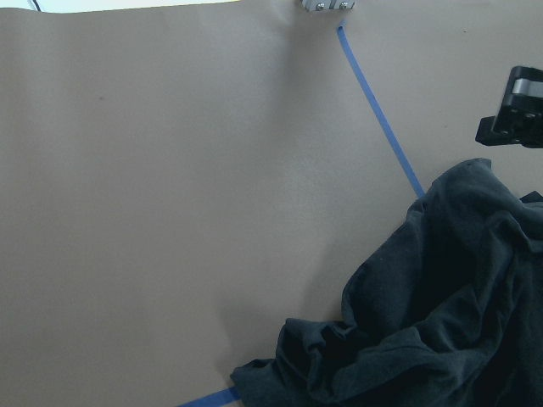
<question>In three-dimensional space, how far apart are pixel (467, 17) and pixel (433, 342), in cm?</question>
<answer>46.5</answer>
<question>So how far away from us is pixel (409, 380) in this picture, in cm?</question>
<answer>26.0</answer>
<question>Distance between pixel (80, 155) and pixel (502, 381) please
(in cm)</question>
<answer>40.0</answer>
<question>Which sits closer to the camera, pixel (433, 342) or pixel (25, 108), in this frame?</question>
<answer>pixel (433, 342)</answer>
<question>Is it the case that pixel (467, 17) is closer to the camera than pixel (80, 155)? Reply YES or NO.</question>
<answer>NO</answer>
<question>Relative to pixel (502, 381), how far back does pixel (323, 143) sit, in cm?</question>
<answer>9.2</answer>
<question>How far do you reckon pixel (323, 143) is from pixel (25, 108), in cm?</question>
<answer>28.2</answer>
